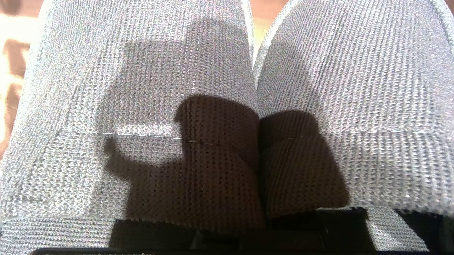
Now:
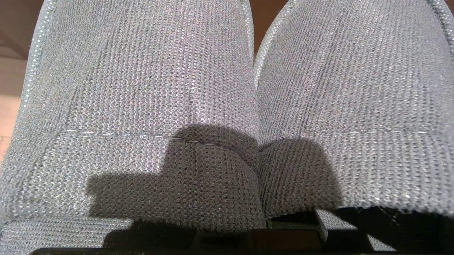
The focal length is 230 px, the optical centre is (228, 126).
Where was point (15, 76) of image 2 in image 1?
out of view
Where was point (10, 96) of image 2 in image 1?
out of view
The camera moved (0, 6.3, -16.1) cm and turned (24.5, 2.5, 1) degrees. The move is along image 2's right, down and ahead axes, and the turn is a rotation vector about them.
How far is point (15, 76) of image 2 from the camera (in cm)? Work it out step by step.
Match in image 1: out of view, so can't triangulate
Estimated depth ≈ 69.2 cm
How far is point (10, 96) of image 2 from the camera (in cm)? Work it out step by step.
Match in image 1: out of view, so can't triangulate
Estimated depth ≈ 67.2 cm
